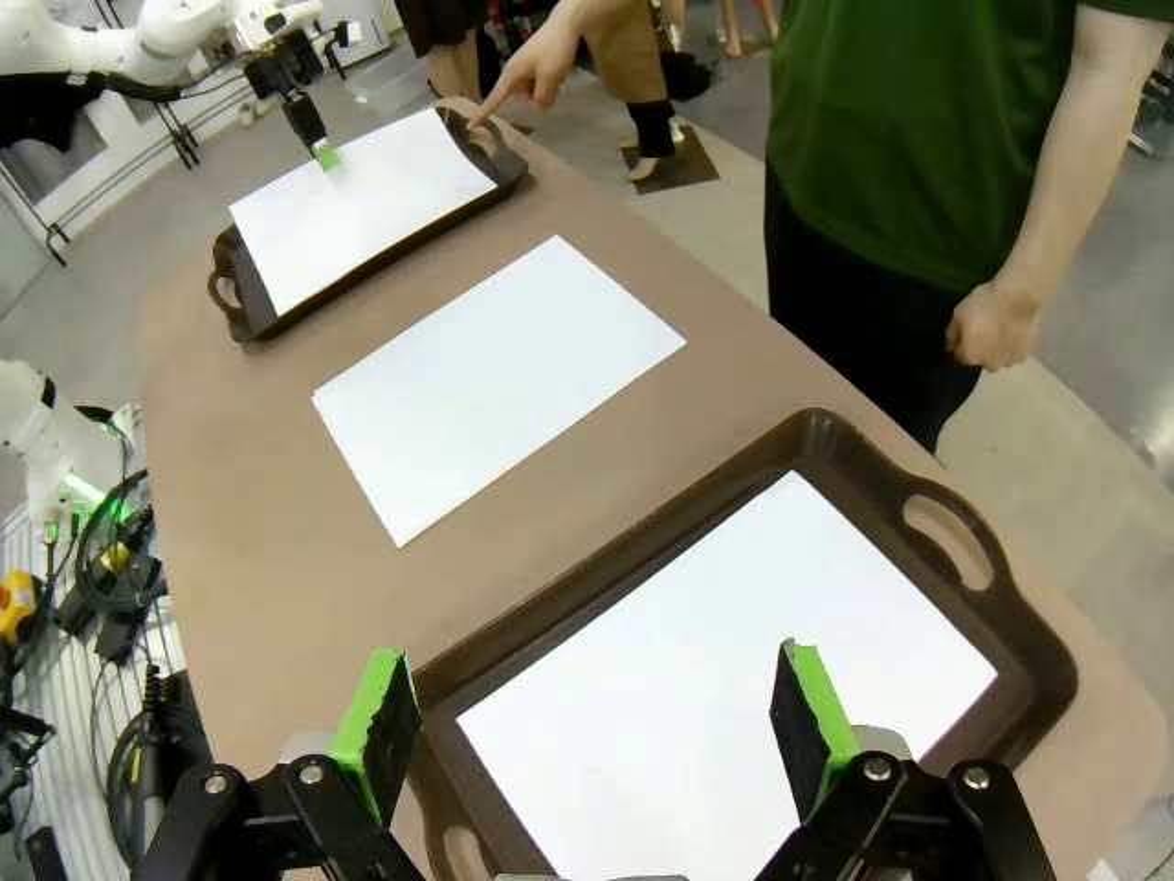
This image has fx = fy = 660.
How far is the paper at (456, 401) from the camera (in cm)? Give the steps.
Physical span ≈ 29.5 cm
Endpoints: (354, 471), (622, 290)
Span in the image = √((622 − 354)² + (471 − 290)²) = 323 px
Distance = focal length × physical span / span in the image = 660 × 29.5 / 323 = 60.3 cm
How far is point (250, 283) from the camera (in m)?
0.747
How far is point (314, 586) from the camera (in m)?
0.501
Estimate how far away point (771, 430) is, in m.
0.462
